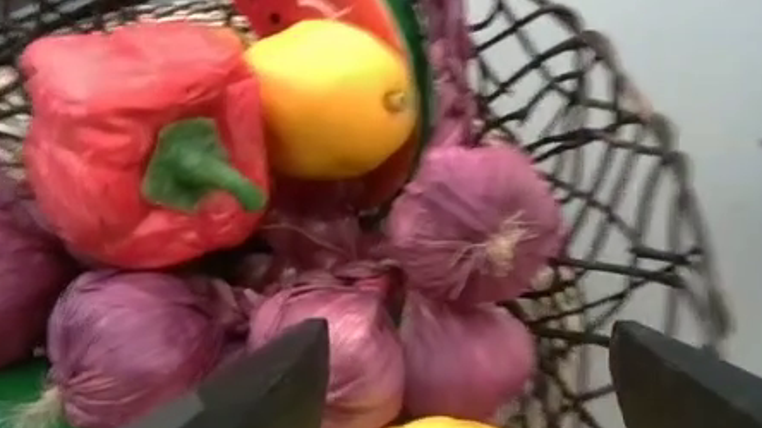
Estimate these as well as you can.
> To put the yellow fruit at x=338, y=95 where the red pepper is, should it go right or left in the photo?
left
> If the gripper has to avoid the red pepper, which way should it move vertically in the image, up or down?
down
